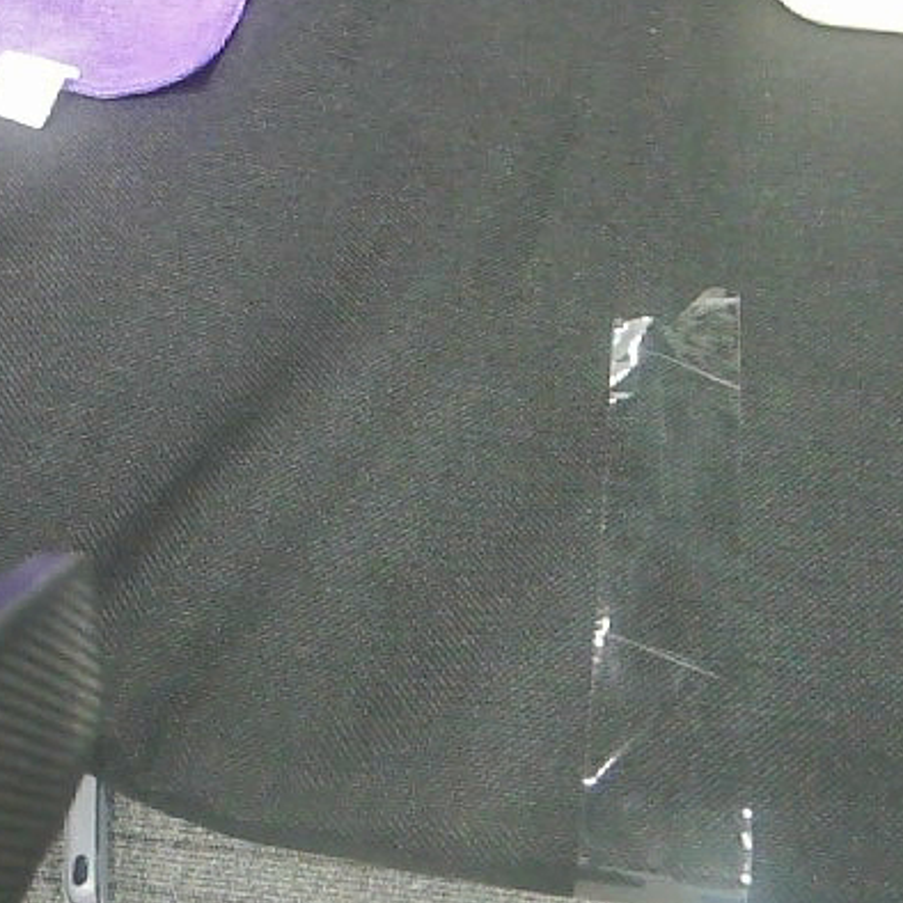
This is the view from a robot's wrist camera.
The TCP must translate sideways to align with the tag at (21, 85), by 18.5 centimeters left.
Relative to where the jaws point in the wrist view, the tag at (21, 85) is 0.2 centimeters up.
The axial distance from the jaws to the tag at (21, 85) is 35.4 centimeters.
